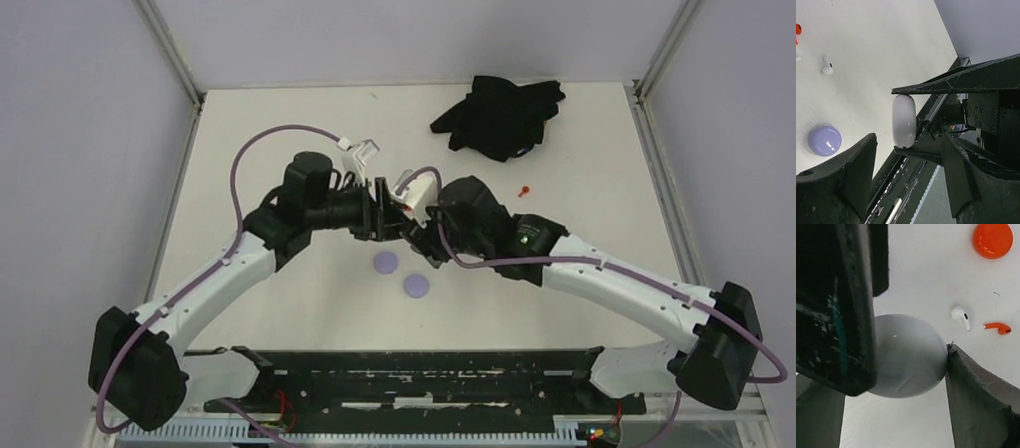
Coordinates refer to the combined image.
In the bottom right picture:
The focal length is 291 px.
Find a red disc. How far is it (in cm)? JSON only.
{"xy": [993, 237], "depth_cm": 34.1}
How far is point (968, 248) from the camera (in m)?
0.35
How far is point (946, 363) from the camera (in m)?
0.13
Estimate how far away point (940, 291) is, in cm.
34.5
